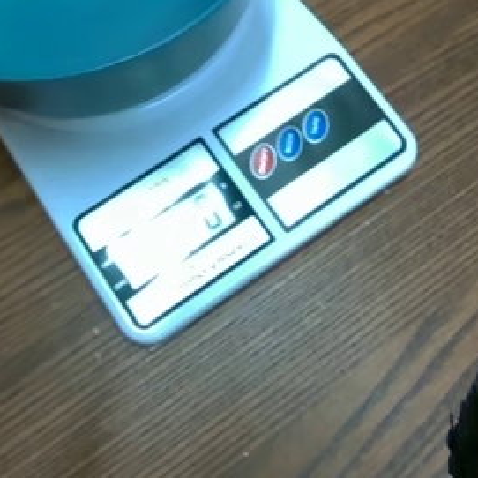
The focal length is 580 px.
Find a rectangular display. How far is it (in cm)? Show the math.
Location: (177, 230)
Edges: (105, 277), (235, 188)
Size in pixels = sqrt((235 - 105)^2 + (277 - 188)^2) = 158 px
Real size: about 6.7 cm
Distance = focal length * real size / size in pixels = 580 * 6.7 / 158 = 24.6 cm
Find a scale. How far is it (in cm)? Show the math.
Location: (187, 184)
Edges: (60, 231), (345, 48)
Size in pixels = sqrt((345 - 60)^2 + (231 - 48)^2) = 339 px
Real size: about 15.3 cm
Distance = focal length * real size / size in pixels = 580 * 15.3 / 339 = 26.2 cm
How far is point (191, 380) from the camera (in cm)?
24.1
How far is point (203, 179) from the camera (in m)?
0.249
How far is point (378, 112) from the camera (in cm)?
25.6
